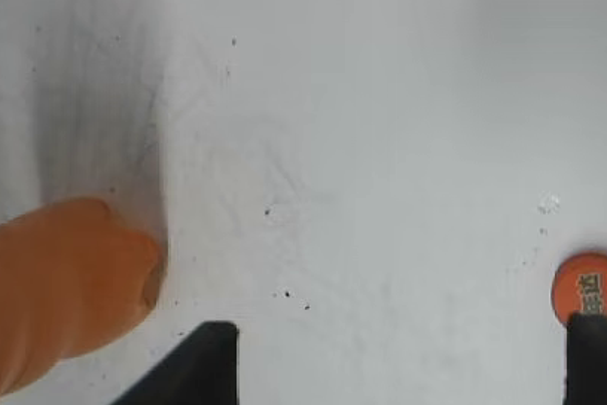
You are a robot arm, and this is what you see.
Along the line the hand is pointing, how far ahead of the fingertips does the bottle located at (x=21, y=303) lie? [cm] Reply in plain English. Along the tool axis, the bottle located at (x=21, y=303) sits beyond the tool tip by 11.3 cm.
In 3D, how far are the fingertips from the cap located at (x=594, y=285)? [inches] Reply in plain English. The gap between the jaw tips and the cap located at (x=594, y=285) is about 5.9 in.
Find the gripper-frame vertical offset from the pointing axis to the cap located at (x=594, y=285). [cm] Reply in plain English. The TCP, moving up or down in the gripper frame to center on the cap located at (x=594, y=285), needs to go 5.2 cm down.
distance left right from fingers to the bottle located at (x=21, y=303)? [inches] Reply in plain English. Lining my fingers up with the bottle located at (x=21, y=303) takes a sideways move of 4.8 in left.
